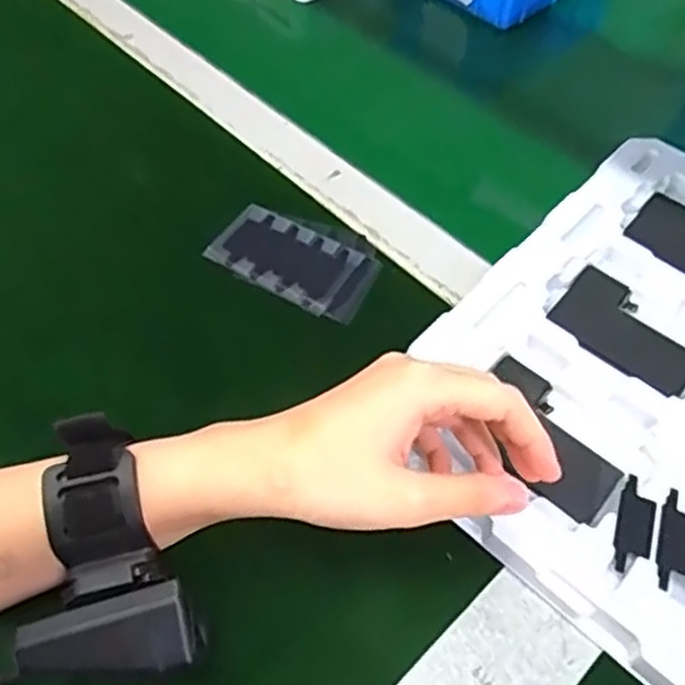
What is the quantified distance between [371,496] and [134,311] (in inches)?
8.21

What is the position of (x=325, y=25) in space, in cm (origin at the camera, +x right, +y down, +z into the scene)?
(-1.5, -29.1, 64.0)

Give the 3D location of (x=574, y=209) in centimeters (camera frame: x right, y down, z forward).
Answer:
(14.6, -8.5, 45.5)

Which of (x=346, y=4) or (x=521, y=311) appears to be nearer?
(x=521, y=311)

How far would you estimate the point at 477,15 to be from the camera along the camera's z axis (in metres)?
0.607

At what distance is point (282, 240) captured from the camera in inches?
17.43

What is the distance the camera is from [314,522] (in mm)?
282

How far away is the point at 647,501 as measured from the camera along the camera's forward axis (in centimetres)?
34.5

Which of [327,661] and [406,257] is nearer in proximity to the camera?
[327,661]

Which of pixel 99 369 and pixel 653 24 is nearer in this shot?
pixel 99 369

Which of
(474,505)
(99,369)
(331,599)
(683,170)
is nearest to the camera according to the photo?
(474,505)

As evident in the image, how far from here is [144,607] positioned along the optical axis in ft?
0.914

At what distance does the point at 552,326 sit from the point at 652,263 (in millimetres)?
87

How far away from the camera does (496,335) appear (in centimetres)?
39.7

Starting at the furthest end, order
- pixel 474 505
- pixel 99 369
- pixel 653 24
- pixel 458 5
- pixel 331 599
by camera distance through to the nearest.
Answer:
pixel 653 24
pixel 458 5
pixel 99 369
pixel 331 599
pixel 474 505

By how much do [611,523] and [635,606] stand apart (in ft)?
0.116

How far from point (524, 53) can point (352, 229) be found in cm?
29.1

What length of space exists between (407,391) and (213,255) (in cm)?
19.6

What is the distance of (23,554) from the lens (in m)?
0.282

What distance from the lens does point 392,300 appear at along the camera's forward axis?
1.397 ft

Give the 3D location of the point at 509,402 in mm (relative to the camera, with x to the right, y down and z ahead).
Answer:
(66, 23, 293)

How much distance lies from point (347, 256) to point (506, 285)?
3.76 inches

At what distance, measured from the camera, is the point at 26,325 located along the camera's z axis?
40.6 cm
